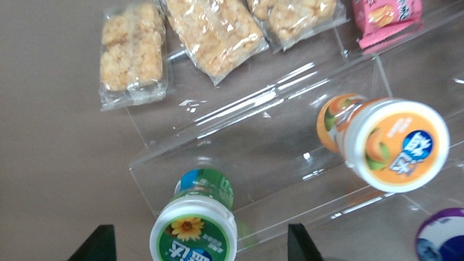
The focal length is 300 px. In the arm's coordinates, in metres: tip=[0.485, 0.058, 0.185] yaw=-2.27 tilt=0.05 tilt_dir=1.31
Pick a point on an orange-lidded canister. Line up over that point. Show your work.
Orange-lidded canister: pixel (391, 145)
Spot straight below the gripper: (209, 203)
Gap right in the picture ≈ 0.108 m
Gap up in the picture ≈ 0.037 m
Picture right, in the arm's axes = (cos(yaw), sin(yaw)) = (cos(-2.27), sin(-2.27)) = (-0.644, -0.765)
Picture up, in the arm's axes = (-sin(yaw), cos(yaw)) = (0.765, -0.644)
Move = gap right × picture right + gap up × picture up = 0.108 × (-0.644, -0.765) + 0.037 × (0.765, -0.644) = (-0.041, -0.106) m
Target = tip + move = (0.485, 0.058) + (-0.041, -0.106) = (0.444, -0.048) m
Distance to move = √((-0.041)² + (-0.106)²) = 0.114 m
Lined up before moving (within 0.02 m)? 0.114 ≥ 0.02, so no
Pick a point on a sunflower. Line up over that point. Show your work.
Sunflower: pixel (193, 236)
Spot straight below the gripper: (209, 203)
Gap right in the picture ≈ -0.009 m
Gap up in the picture ≈ -0.018 m
Picture right, in the arm's axes = (cos(yaw), sin(yaw)) = (cos(-2.27), sin(-2.27)) = (-0.644, -0.765)
Picture up, in the arm's axes = (-sin(yaw), cos(yaw)) = (0.765, -0.644)
Move = gap right × picture right + gap up × picture up = -0.009 × (-0.644, -0.765) + (-0.018) × (0.765, -0.644) = (-0.008, 0.018) m
Target = tip + move = (0.485, 0.058) + (-0.008, 0.018) = (0.477, 0.076) m
Distance to move = √((-0.008)² + 0.018²) = 0.01970 m
Lined up before moving (within 0.02 m)? 0.01970 < 0.02, so yes
